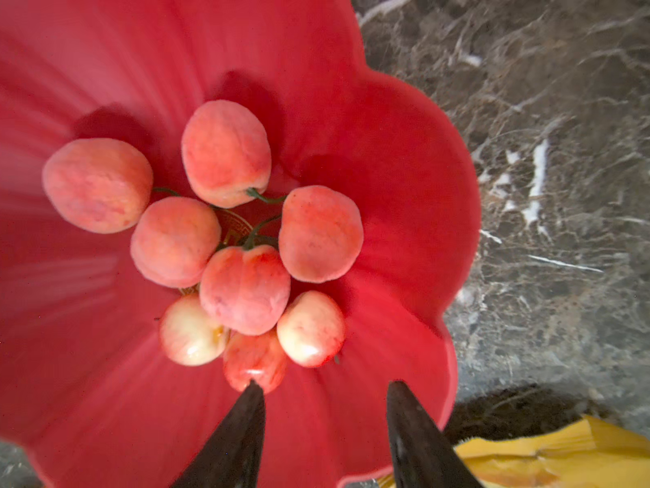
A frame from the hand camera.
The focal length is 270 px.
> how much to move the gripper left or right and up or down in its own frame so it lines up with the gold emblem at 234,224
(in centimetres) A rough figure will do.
left 5 centimetres, then up 3 centimetres
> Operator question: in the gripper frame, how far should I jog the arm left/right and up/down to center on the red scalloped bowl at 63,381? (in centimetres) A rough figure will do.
left 15 centimetres, then down 4 centimetres
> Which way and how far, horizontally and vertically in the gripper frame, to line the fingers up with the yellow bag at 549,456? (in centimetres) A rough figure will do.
right 12 centimetres, then down 8 centimetres
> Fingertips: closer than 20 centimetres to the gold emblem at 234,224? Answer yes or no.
yes
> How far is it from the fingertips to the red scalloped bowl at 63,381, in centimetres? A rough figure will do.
16 centimetres
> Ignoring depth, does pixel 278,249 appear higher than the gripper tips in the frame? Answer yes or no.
yes
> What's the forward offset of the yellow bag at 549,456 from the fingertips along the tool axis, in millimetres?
25 millimetres
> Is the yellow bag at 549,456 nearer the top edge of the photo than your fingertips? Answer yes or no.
no
